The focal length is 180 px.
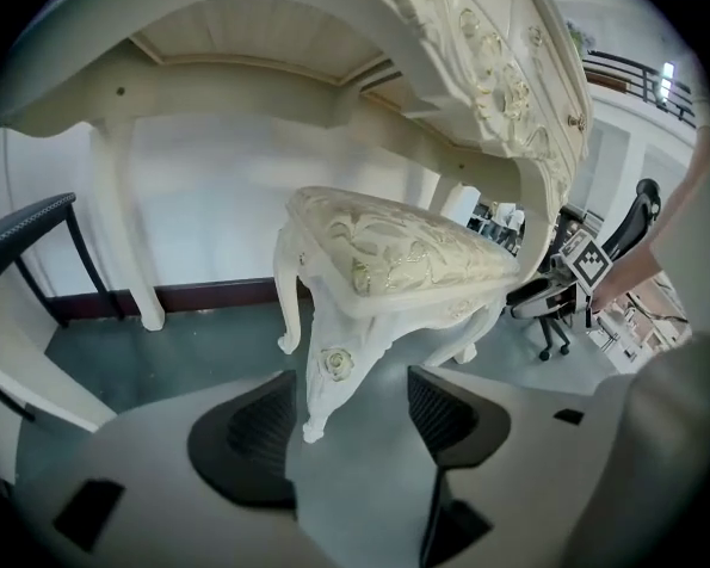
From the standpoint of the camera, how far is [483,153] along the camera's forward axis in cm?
36.8

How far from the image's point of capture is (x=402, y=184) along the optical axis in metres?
0.573

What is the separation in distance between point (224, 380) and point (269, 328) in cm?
19.4

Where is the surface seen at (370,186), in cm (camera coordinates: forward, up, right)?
(53.0, 30.8, 5.0)

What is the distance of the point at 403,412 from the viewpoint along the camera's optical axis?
0.418 m

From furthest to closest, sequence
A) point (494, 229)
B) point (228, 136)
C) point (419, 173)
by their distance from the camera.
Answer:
point (494, 229), point (419, 173), point (228, 136)

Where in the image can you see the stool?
[396, 263]

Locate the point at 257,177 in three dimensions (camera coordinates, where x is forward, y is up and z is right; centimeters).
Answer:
(37.2, 26.4, -23.9)

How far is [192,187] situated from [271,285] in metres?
0.361

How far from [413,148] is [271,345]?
673 mm

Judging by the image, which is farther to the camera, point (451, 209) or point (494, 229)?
point (494, 229)

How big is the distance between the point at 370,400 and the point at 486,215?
4773 millimetres

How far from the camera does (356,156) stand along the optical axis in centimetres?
45.2

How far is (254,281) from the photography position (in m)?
0.523

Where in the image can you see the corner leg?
(326, 377)

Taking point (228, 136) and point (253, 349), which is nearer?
point (228, 136)

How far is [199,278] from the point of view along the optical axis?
430 mm

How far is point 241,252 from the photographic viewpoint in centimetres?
45.9

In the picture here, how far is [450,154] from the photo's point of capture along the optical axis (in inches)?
17.25
